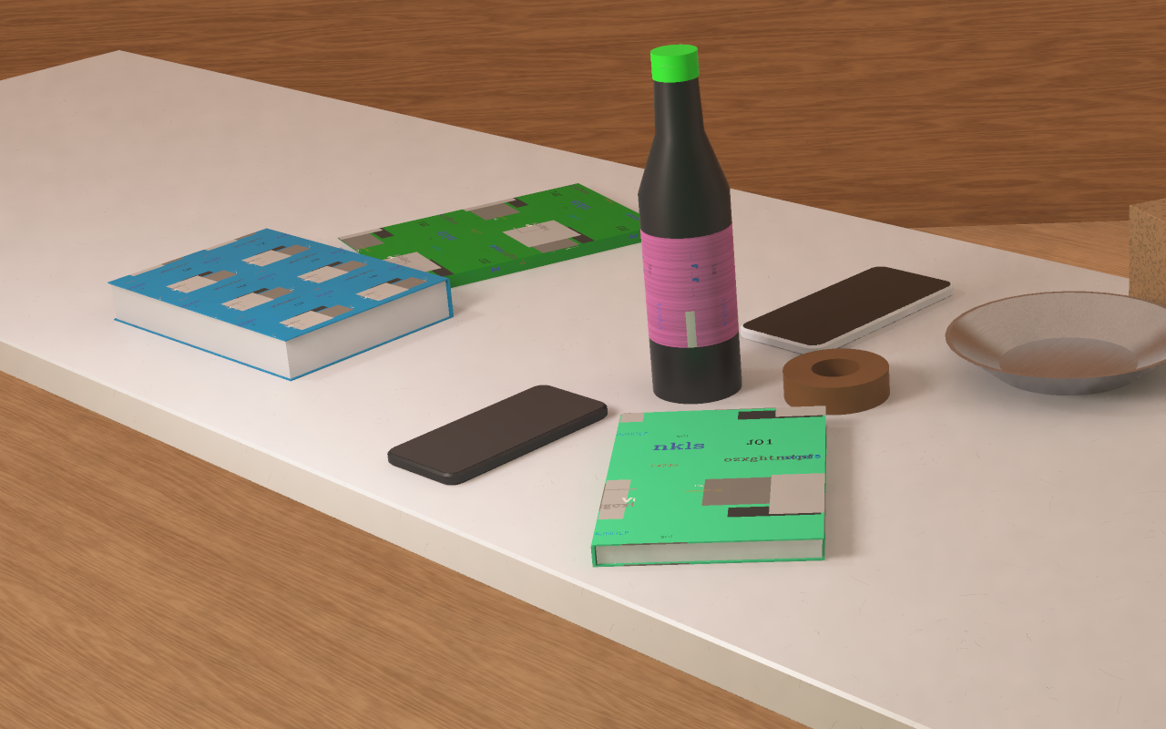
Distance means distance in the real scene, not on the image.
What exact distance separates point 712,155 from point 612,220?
0.393m

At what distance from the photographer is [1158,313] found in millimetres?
1552

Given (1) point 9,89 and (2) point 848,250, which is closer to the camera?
(2) point 848,250

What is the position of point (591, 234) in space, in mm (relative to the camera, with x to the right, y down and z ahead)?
(7, -104, 1850)

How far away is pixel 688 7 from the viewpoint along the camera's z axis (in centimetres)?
427.4

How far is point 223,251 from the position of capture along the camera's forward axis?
181.8cm

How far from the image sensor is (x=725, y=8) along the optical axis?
426.5cm

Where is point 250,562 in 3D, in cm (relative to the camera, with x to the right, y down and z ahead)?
(-46.5, 27.7, 324.6)

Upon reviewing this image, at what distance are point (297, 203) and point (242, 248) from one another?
0.215 m

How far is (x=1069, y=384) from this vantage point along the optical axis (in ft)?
4.806

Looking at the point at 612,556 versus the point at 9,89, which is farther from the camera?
the point at 9,89

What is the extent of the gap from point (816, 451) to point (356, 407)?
340 millimetres

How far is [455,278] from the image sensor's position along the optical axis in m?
1.787

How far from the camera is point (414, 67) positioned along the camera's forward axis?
14.405 ft

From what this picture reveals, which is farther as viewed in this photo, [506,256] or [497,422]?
[506,256]

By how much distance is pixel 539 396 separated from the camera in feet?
5.057

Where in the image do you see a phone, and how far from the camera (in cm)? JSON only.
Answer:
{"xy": [846, 310], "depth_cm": 164.6}

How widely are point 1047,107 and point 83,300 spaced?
2.749 metres
